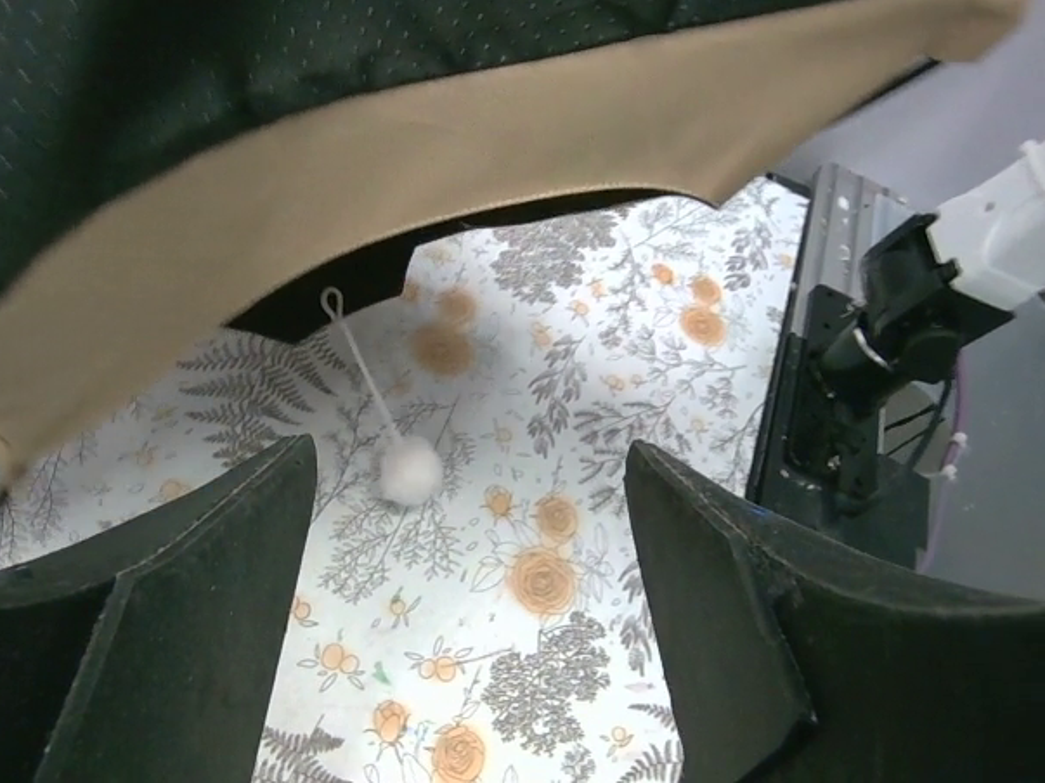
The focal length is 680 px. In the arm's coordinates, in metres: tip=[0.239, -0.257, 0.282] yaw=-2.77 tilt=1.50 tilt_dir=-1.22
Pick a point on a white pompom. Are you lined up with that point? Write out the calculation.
White pompom: pixel (411, 472)
Going straight down, the gripper lands at: (368, 686)
Error right in the image ≈ 0.015 m
Error up in the image ≈ 0.121 m
Image right, in the arm's axes = (cos(yaw), sin(yaw)) = (cos(-2.77), sin(-2.77)) = (-0.932, -0.363)
Image up, in the arm's axes = (-sin(yaw), cos(yaw)) = (0.363, -0.932)
Move = error right · image right + error up · image up = 0.015 · (-0.932, -0.363) + 0.121 · (0.363, -0.932) = (0.030, -0.118) m
Goal = tip + move = (0.239, -0.257) + (0.030, -0.118) = (0.269, -0.375) m
Distance to move = √(0.030² + (-0.118)²) = 0.122 m
Lined up (within 0.02 m)? 0.122 ≥ 0.02, so no
